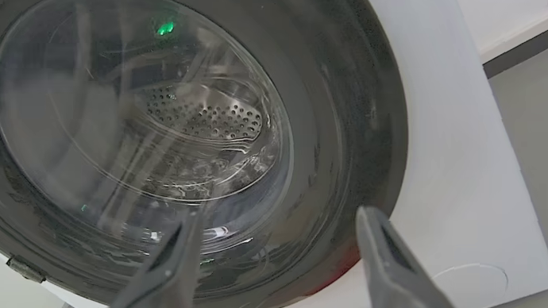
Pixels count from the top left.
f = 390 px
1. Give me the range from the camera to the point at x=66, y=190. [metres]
The camera is 0.475 m from the point at x=66, y=190.
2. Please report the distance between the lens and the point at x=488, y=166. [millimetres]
Roughly 409 mm from the viewpoint.
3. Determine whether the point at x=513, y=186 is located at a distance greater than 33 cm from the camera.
yes
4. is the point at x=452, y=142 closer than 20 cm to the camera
no
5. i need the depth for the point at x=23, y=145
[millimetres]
438 mm.
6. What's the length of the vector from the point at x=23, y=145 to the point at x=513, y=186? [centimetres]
Somewhere around 54.3 cm.
